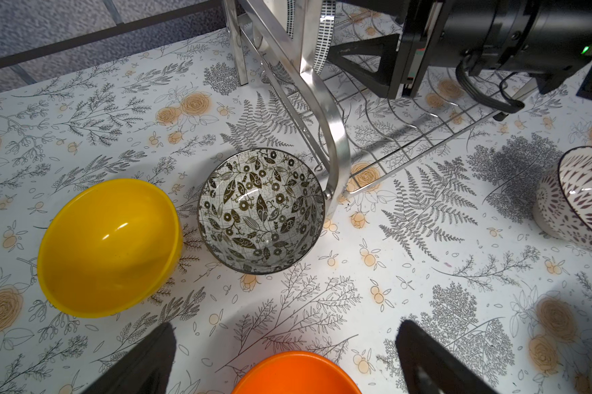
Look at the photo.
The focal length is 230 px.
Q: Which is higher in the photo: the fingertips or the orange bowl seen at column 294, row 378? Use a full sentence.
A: The fingertips are higher in the photo.
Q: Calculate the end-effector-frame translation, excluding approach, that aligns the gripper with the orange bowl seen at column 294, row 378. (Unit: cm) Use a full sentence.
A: The in-plane displacement between the gripper axis and the orange bowl seen at column 294, row 378 amounts to 0.9 centimetres right and 12.1 centimetres down.
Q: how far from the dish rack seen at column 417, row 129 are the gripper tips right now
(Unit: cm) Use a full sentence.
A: From the fingertips, the distance to the dish rack seen at column 417, row 129 comes to 33.5 centimetres.
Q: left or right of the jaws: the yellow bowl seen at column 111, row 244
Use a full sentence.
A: To line up with the yellow bowl seen at column 111, row 244, the gripper must shift left.
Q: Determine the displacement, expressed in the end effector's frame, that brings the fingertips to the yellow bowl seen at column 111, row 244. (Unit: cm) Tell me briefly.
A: Go 17.4 centimetres left, 5.3 centimetres down and 12.6 centimetres forward.
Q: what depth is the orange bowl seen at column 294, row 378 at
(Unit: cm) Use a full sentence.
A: In this image, the depth of the orange bowl seen at column 294, row 378 is roughly 19.0 centimetres.
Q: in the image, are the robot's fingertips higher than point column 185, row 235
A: No.
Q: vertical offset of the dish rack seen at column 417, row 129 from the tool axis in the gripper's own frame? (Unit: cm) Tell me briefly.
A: Go 2.7 centimetres up.
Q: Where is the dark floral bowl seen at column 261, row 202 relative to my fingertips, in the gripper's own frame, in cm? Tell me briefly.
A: You'd move 2.6 centimetres left, 3.1 centimetres down and 17.2 centimetres forward.
